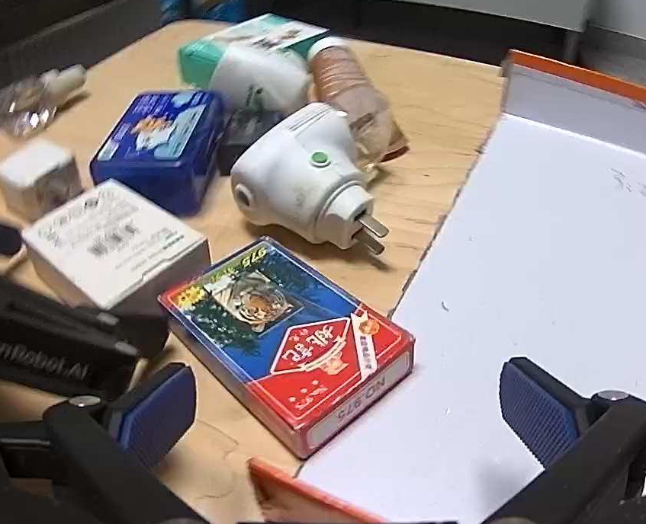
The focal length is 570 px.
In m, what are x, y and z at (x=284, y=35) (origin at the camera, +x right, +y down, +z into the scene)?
(-0.032, -0.180, 0.428)

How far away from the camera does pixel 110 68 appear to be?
1.498 ft

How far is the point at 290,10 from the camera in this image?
5.486 ft

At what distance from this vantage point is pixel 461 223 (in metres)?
0.301

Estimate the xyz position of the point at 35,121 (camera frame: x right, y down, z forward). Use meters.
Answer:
(-0.210, -0.099, 0.366)

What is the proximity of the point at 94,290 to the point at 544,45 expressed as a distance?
148.6cm

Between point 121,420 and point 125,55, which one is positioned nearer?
point 121,420

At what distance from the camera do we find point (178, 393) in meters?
0.119

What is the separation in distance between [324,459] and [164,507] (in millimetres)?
135

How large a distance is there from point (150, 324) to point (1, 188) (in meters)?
0.163

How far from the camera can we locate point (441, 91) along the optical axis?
16.83 inches

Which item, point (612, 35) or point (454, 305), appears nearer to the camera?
point (454, 305)

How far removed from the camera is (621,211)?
1.018 feet

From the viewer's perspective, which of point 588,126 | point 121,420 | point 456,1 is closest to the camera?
point 121,420

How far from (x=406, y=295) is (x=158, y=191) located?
0.136 meters

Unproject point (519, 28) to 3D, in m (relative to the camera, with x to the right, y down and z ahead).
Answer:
(0.585, -0.699, 1.531)

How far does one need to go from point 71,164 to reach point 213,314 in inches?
5.80

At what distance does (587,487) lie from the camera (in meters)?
0.064

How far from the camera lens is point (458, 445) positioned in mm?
199

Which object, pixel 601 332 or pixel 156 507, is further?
pixel 601 332

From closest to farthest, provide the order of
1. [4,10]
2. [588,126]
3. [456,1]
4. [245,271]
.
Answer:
1. [245,271]
2. [588,126]
3. [4,10]
4. [456,1]

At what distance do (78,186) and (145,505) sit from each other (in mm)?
276

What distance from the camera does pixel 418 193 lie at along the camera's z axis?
1.062 ft
